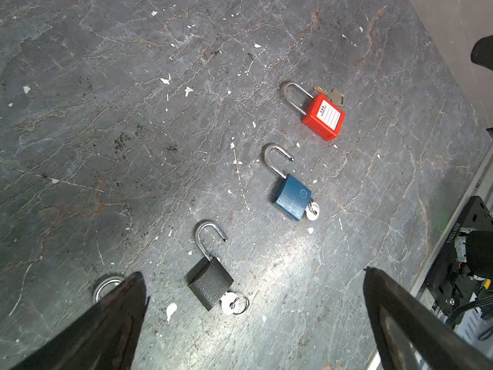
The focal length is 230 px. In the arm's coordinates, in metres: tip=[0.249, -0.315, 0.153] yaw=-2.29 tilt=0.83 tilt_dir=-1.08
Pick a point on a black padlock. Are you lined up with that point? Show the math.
Black padlock: at (212, 281)
Going straight down, the gripper lands at: (205, 257)
Offset right in the picture ~ 0.007 m
Offset up in the picture ~ -0.018 m
Picture right, in the arm's axes = (cos(yaw), sin(yaw)) = (cos(-2.29), sin(-2.29)) = (-0.659, -0.752)
Picture up, in the arm's axes = (-sin(yaw), cos(yaw)) = (0.752, -0.659)
Move = offset right * picture right + offset up * picture up = 0.007 * (-0.659, -0.752) + (-0.018) * (0.752, -0.659) = (-0.018, 0.007) m
New position = tip + move = (0.249, -0.315) + (-0.018, 0.007) = (0.231, -0.308) m
Distance to move = sqrt((-0.018)**2 + 0.007**2) = 0.019 m
Lined up (within 0.02 m)? 0.019 < 0.02, so yes
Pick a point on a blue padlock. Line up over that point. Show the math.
Blue padlock: at (293, 198)
Going straight down, the gripper lands at: (205, 257)
Offset right in the picture ~ 0.091 m
Offset up in the picture ~ 0.054 m
Picture right, in the arm's axes = (cos(yaw), sin(yaw)) = (cos(-2.29), sin(-2.29)) = (-0.659, -0.752)
Picture up, in the arm's axes = (-sin(yaw), cos(yaw)) = (0.752, -0.659)
Move = offset right * picture right + offset up * picture up = 0.091 * (-0.659, -0.752) + 0.054 * (0.752, -0.659) = (-0.019, -0.104) m
New position = tip + move = (0.249, -0.315) + (-0.019, -0.104) = (0.230, -0.419) m
Distance to move = sqrt((-0.019)**2 + (-0.104)**2) = 0.106 m
Already lined up (within 0.02 m)? 0.106 >= 0.02, so no
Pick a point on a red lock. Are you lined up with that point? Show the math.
Red lock: at (324, 115)
Going straight down, the gripper lands at: (205, 257)
Offset right in the picture ~ 0.136 m
Offset up in the picture ~ 0.152 m
Picture right, in the arm's axes = (cos(yaw), sin(yaw)) = (cos(-2.29), sin(-2.29)) = (-0.659, -0.752)
Picture up, in the arm's axes = (-sin(yaw), cos(yaw)) = (0.752, -0.659)
Move = offset right * picture right + offset up * picture up = 0.136 * (-0.659, -0.752) + 0.152 * (0.752, -0.659) = (0.025, -0.202) m
New position = tip + move = (0.249, -0.315) + (0.025, -0.202) = (0.274, -0.517) m
Distance to move = sqrt(0.025**2 + (-0.202)**2) = 0.204 m
Lined up (within 0.02 m)? 0.204 >= 0.02, so no
